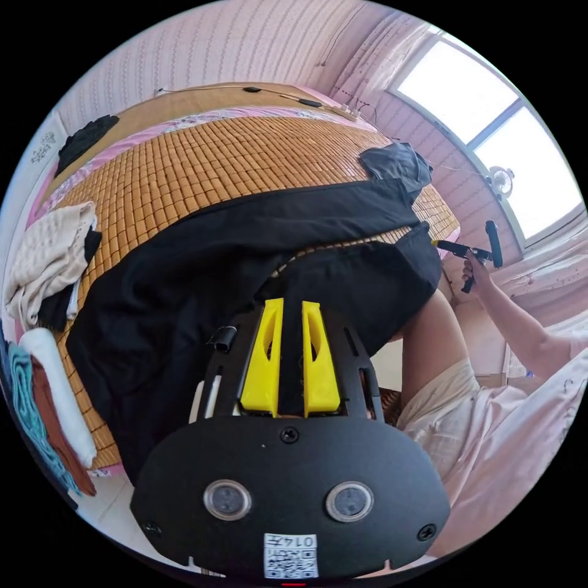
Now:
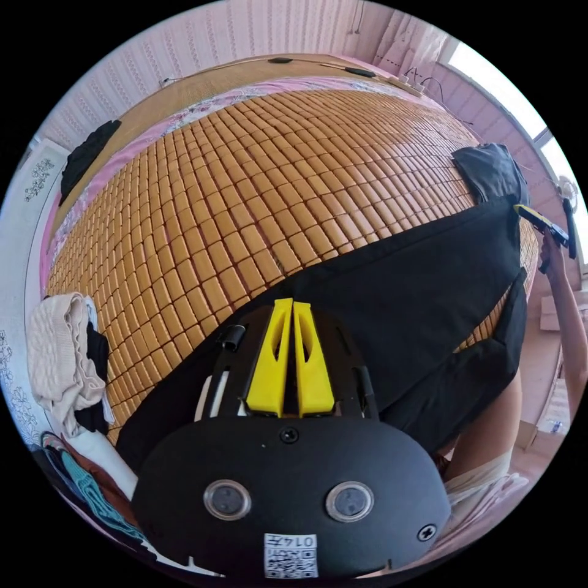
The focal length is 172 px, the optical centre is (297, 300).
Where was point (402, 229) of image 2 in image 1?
[302, 185]
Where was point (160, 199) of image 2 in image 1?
[163, 165]
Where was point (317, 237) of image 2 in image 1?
[249, 184]
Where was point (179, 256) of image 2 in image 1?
[172, 189]
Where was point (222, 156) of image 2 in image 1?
[203, 149]
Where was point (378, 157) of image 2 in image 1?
[295, 154]
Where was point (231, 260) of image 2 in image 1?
[202, 190]
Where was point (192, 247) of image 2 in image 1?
[181, 185]
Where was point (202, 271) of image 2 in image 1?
[185, 194]
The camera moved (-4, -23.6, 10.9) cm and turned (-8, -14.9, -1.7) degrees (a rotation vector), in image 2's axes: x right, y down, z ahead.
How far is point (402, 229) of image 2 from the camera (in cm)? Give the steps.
In image 1: (302, 185)
Lens distortion: too large to triangulate
Estimated depth ~ 21.3 cm
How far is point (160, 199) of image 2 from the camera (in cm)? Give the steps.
In image 1: (163, 165)
Lens distortion: too large to triangulate
Estimated depth ~ 19.2 cm
